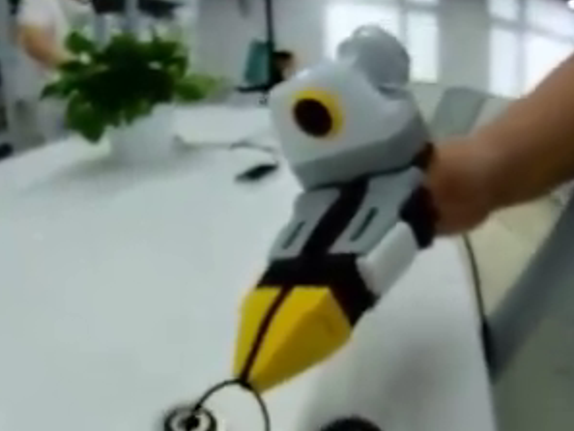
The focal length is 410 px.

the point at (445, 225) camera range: 260 mm
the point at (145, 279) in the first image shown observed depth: 380 mm
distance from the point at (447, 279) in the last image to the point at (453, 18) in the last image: 5008 mm
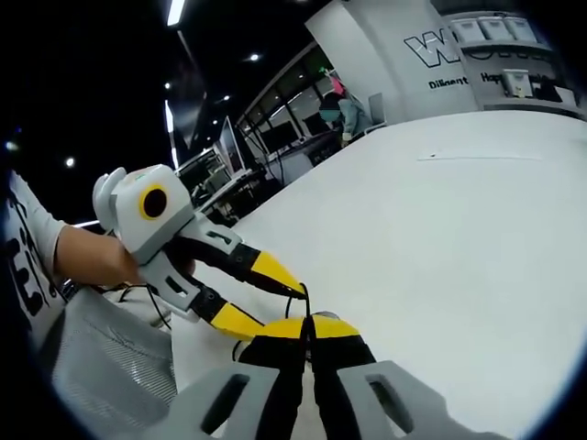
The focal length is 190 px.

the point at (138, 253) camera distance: 108 mm
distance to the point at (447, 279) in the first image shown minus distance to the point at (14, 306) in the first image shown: 91 mm
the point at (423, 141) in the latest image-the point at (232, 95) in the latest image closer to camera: The point at (423, 141) in the latest image
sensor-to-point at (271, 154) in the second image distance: 2497 mm
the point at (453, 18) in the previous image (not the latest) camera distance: 4309 mm
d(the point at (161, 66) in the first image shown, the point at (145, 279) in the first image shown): 521 mm
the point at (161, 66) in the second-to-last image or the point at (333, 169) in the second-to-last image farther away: The point at (161, 66) in the second-to-last image
